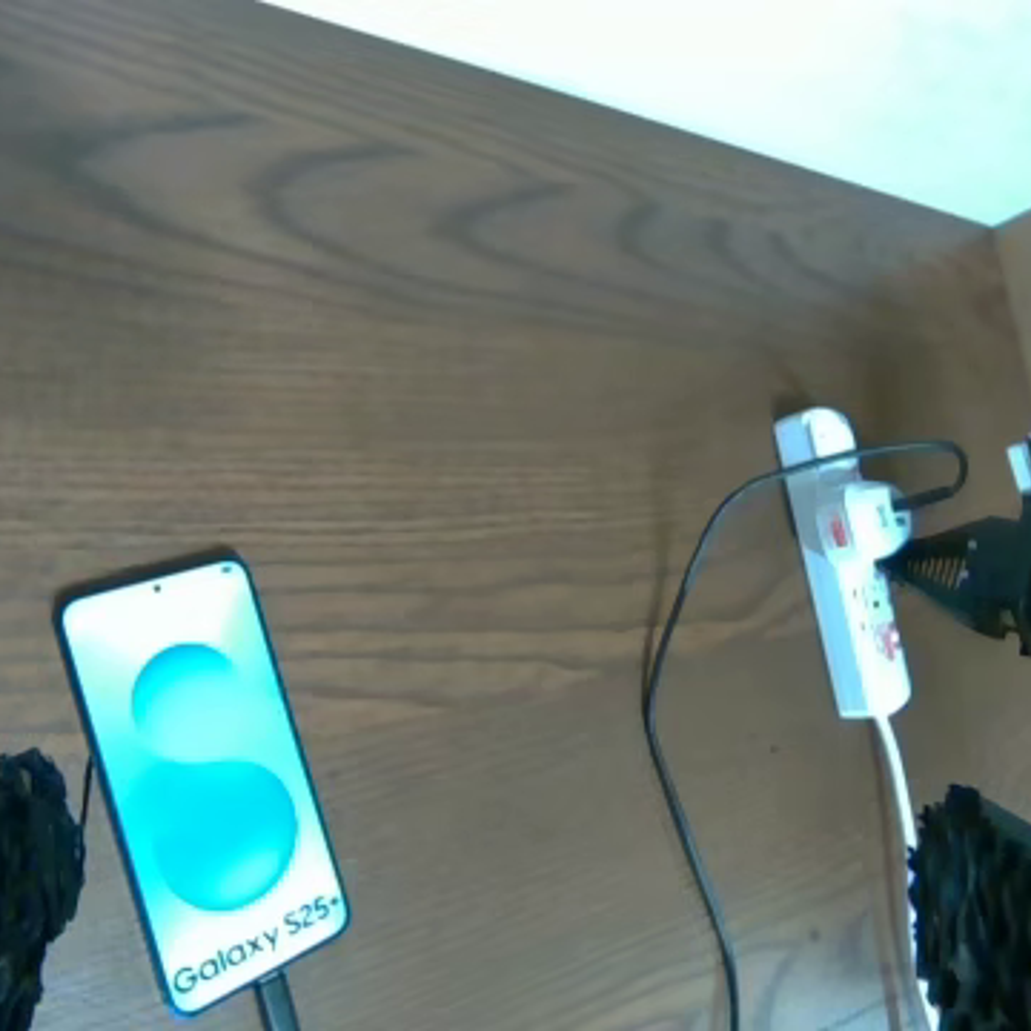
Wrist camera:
If the image were flipped horizontally, which would be further left, the phone or the white adapter?
A. the phone B. the white adapter
B
Is the strip of image to the left of the white adapter wider than the strip to its right?
A. no B. yes
B
Would the phone sit on the right once the photo is rotated through 180 degrees?
A. no B. yes
B
